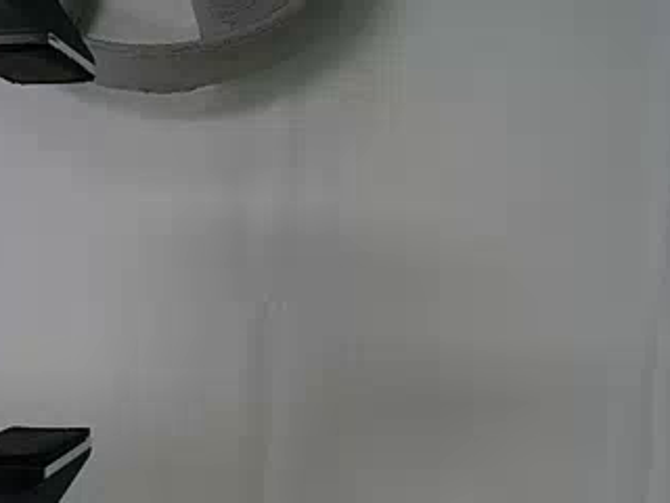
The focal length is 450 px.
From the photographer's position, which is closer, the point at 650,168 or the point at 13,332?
the point at 13,332

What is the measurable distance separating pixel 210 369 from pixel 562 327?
242mm

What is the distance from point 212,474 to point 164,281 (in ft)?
0.400

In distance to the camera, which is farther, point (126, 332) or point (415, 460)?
point (415, 460)

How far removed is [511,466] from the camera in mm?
313

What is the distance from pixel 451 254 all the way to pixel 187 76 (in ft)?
0.644

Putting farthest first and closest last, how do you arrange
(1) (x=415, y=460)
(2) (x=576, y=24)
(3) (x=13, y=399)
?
(2) (x=576, y=24) → (1) (x=415, y=460) → (3) (x=13, y=399)

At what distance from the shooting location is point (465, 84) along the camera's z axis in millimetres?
315

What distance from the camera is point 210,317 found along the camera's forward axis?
274 millimetres

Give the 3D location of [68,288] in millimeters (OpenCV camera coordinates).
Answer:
(-156, 21, 256)

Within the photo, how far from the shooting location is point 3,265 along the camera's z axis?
0.249m

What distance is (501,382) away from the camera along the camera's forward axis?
1.027 feet

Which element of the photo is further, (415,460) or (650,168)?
(650,168)

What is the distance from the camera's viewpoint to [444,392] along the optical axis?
30.5cm

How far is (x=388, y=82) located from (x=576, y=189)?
0.510ft

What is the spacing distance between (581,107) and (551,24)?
0.064 m

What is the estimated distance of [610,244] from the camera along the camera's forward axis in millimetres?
333

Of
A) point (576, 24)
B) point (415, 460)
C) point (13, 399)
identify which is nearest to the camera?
point (13, 399)

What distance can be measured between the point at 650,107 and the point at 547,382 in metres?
0.218

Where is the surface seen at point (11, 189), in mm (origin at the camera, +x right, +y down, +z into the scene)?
(-186, -36, 250)

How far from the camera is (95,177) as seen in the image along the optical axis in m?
0.261

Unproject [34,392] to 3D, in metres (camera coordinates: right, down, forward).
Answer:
(-0.174, 0.082, 0.251)

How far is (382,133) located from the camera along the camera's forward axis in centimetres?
30.1
